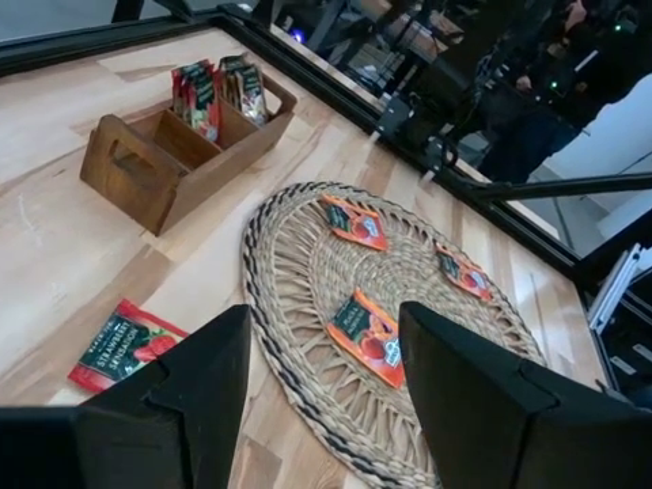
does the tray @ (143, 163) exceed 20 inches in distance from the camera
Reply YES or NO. NO
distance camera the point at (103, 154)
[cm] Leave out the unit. 31
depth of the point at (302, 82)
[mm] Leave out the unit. 722
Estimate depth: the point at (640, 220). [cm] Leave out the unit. 71
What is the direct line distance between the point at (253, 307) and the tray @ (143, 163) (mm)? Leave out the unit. 135
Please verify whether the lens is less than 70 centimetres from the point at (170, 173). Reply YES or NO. YES
